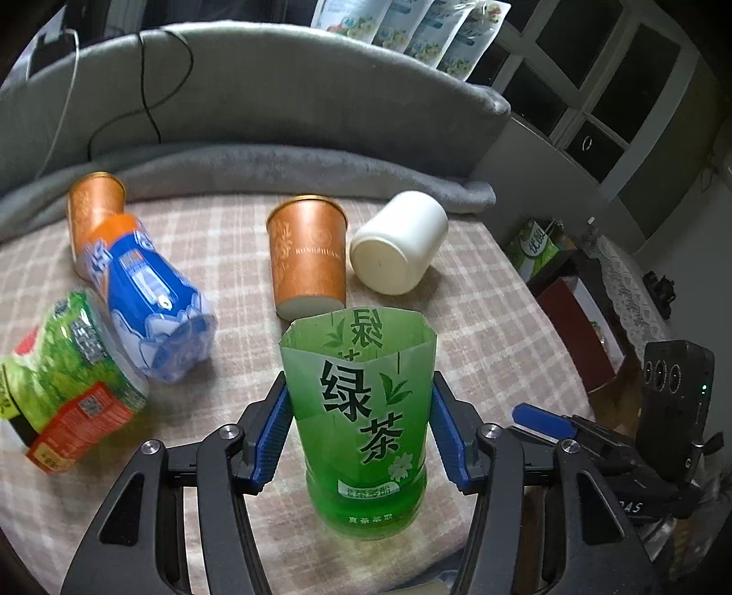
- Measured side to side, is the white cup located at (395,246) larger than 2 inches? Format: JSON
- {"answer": true}
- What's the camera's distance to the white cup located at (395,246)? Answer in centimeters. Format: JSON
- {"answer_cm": 21.6}
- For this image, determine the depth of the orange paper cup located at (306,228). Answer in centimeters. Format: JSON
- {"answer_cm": 19.7}
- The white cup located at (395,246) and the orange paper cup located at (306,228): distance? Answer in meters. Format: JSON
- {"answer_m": 0.070}
